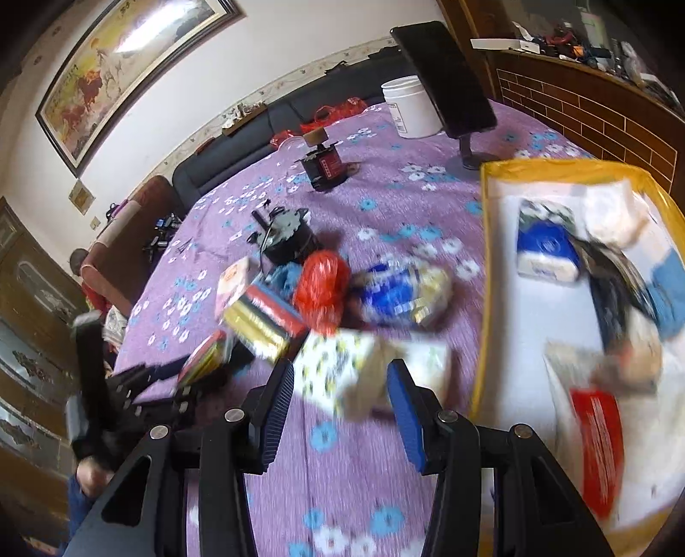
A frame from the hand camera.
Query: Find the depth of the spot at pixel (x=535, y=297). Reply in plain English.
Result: Somewhere near 6.3 inches.
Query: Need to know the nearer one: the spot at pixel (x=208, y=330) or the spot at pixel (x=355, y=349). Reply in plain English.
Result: That's the spot at pixel (x=355, y=349).
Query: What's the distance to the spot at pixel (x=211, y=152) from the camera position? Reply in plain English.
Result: 52.3 inches.
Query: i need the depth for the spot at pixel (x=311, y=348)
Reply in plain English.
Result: The camera is 7.4 inches from the spot at pixel (x=311, y=348).
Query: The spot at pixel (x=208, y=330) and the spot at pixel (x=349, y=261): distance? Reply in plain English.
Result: Looks like 7.8 inches.
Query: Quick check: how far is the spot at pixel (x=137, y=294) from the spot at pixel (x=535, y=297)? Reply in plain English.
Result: About 65.5 inches, straight-line.
